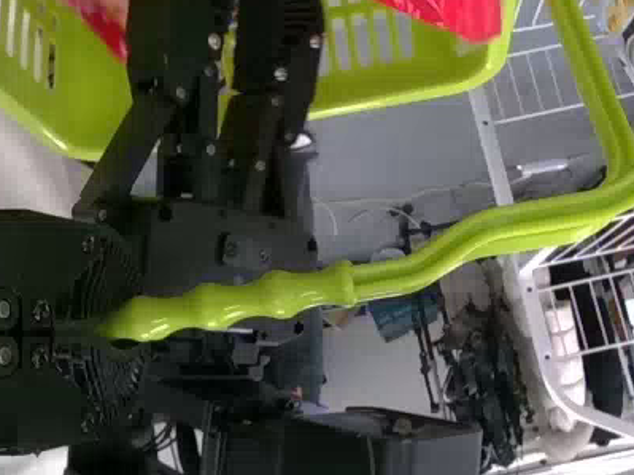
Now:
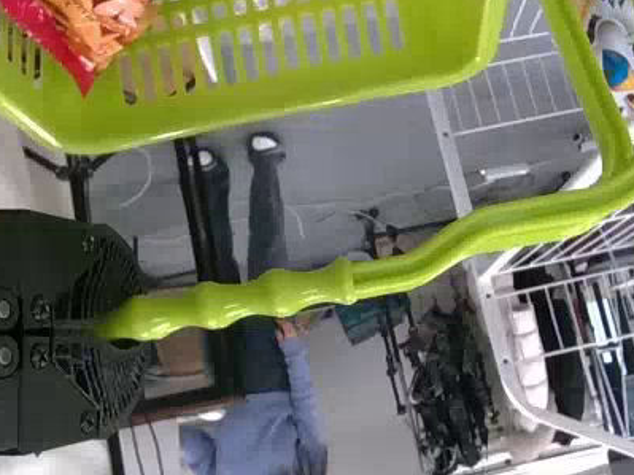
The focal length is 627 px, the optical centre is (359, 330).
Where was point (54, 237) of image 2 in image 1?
on the gripper
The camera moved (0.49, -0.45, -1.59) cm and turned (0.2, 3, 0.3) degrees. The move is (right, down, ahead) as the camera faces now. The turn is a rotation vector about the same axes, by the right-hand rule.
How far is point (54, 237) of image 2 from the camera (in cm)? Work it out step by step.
Match in image 1: it moves with the camera, so can't triangulate
Depth ≈ 15.6 cm
